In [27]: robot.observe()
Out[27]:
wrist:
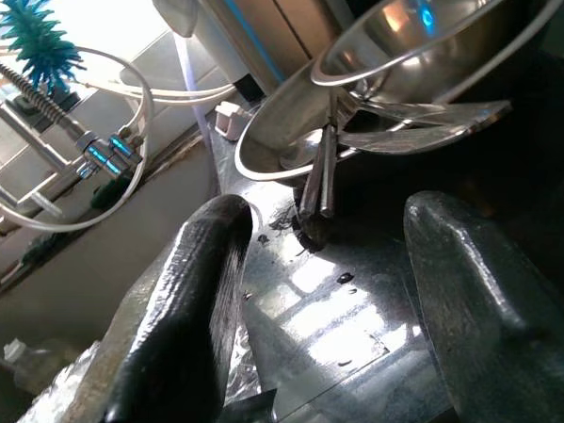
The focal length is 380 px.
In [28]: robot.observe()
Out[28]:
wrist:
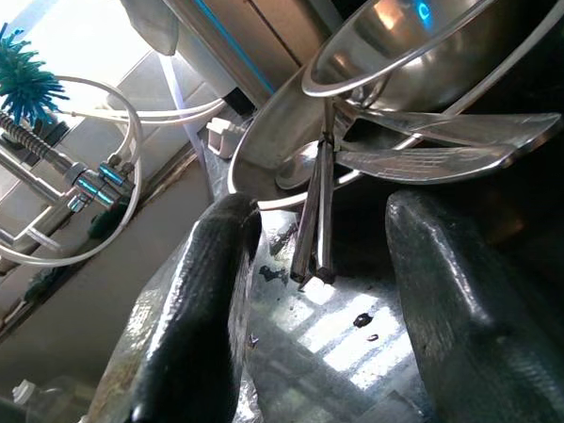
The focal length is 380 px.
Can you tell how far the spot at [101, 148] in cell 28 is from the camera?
In camera coordinates, the spot at [101, 148] in cell 28 has a depth of 0.524 metres.
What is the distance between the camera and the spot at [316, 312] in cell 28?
The spot at [316, 312] in cell 28 is at a depth of 0.151 metres.
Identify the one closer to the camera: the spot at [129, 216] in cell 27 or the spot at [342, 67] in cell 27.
From the camera's viewpoint, the closer of the spot at [129, 216] in cell 27 and the spot at [342, 67] in cell 27 is the spot at [342, 67] in cell 27.
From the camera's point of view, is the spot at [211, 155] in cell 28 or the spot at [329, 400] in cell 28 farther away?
Comparing how far the spot at [329, 400] in cell 28 and the spot at [211, 155] in cell 28 are from the camera, the farther is the spot at [211, 155] in cell 28.
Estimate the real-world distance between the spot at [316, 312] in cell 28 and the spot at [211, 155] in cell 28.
The actual distance between the spot at [316, 312] in cell 28 and the spot at [211, 155] in cell 28 is close to 0.291 metres.
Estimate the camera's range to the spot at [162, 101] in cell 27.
The spot at [162, 101] in cell 27 is at a depth of 0.473 metres.
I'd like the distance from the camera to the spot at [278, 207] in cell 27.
The range from the camera to the spot at [278, 207] in cell 27 is 0.235 metres.
